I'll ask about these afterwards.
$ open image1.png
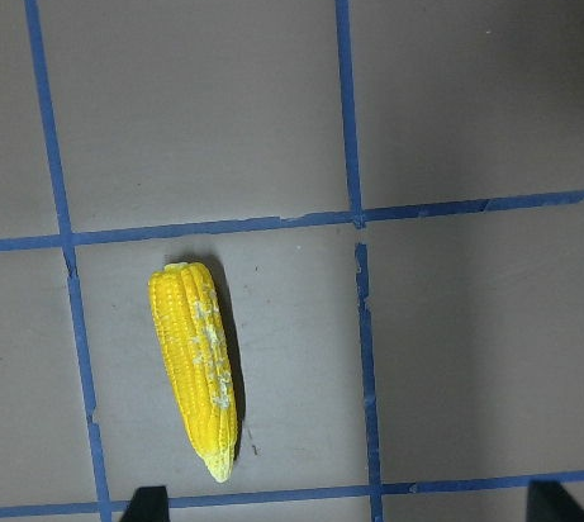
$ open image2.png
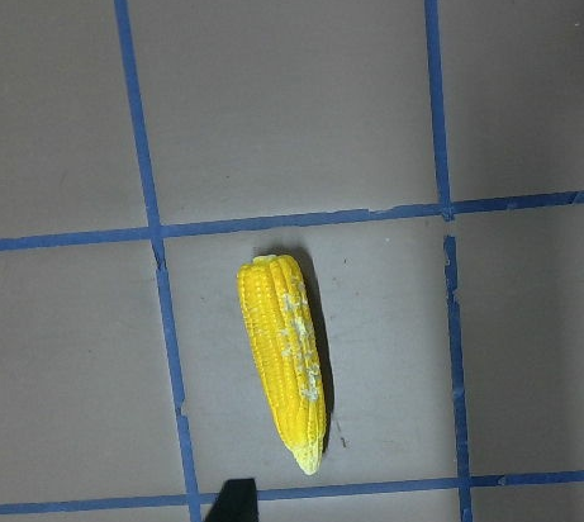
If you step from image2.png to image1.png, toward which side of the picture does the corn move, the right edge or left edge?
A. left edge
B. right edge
A
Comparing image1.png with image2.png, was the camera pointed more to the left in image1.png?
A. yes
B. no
B
